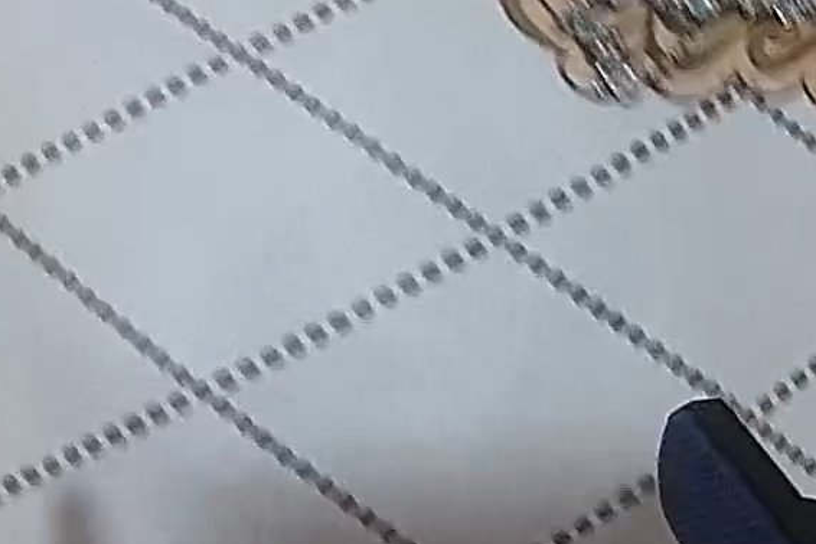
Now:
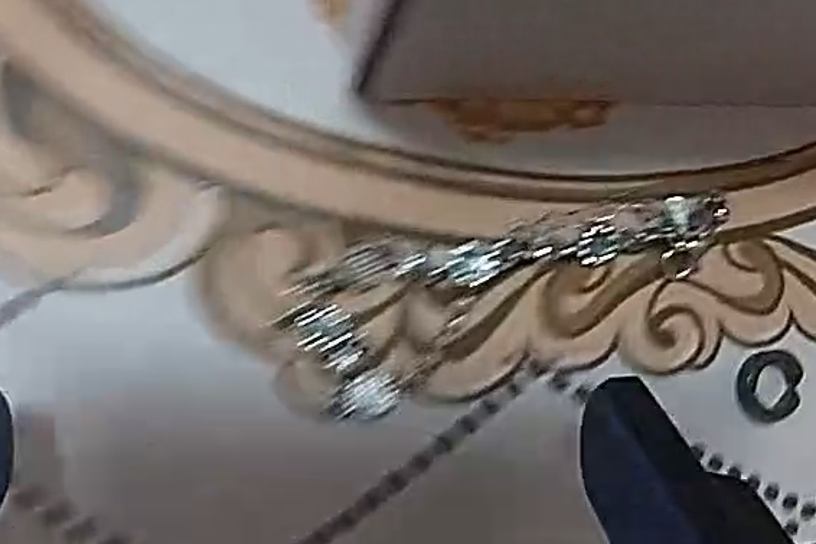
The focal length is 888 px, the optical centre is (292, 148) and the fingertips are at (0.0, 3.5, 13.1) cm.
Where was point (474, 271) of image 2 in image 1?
[699, 8]
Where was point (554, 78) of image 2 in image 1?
out of view
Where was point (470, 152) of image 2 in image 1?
out of view
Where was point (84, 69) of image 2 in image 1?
out of view
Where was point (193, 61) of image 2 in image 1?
out of view
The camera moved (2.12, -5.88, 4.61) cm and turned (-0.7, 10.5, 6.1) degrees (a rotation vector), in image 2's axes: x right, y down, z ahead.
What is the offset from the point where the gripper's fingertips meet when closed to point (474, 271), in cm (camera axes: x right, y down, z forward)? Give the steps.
In image 1: (699, 8)
Lens distortion: significant, but it mostly cancels in the depth
Corrected for the turn = (699, 8) rotated by (0.7, -10.5, -6.1) degrees = (500, -26)
Shift in y = -26 − 271 = -297 px
Pixels from centre = -26 − 148 = -174 px
Depth = (focal length × move down − pixels from centre × move ahead) ÷ shift = (888 × (-5.88) − (-174) × 4.61) ÷ (-297) = (-5221.44 − (-802.14)) ÷ (-297) = -4419.3 ÷ (-297) = 14.9 cm
Right of the camera = (x − centre x) × depth ÷ focal length = (474 − 292) × 14.9 ÷ 888 = 3.1 cm
Down from the camera = (y − centre y) × depth ÷ focal length = (271 − 148) × 14.9 ÷ 888 = 2.1 cm
Offset = (right, down, depth) − fingertips = (3.1, 2.1, 14.9) − (0.0, 3.5, 13.1) = (3.1, -1.4, 1.8) cm
Between the fingers? no
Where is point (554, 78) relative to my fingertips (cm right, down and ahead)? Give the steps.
In image 1: out of view, so can't triangulate
Depth by eye ≈ 13.7 cm
Right of the camera ≈ 4.2 cm
Down from the camera ≈ -1.1 cm
Offset = (right, down, depth) − fingertips = (4.2, -1.1, 13.7) − (0.0, 3.5, 13.1) = (4.2, -4.6, 0.6) cm
Between the fingers? no
